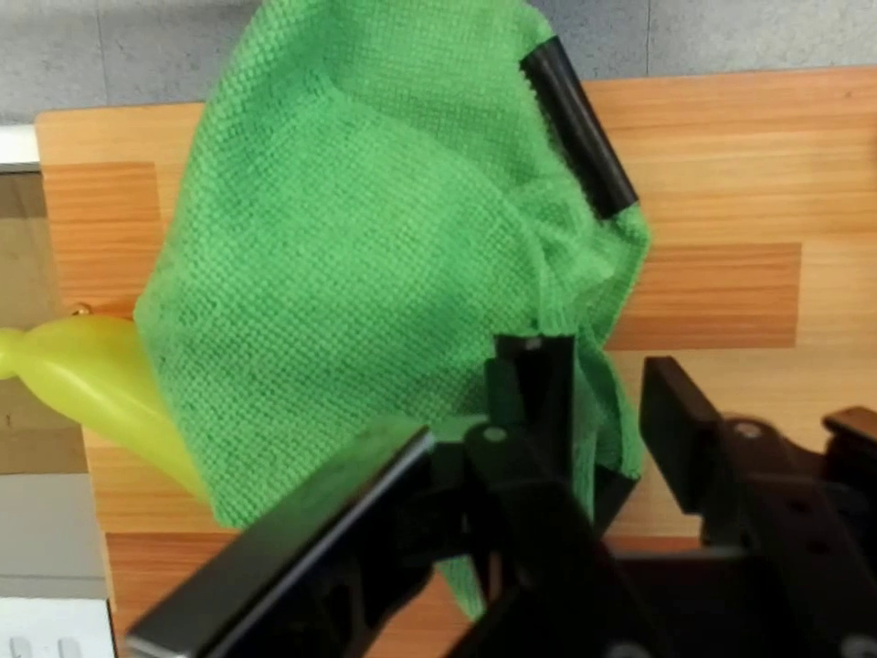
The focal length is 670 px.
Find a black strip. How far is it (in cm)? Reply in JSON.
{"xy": [578, 125], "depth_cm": 17.2}
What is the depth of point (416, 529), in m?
0.114
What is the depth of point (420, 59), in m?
0.180
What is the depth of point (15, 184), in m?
0.297
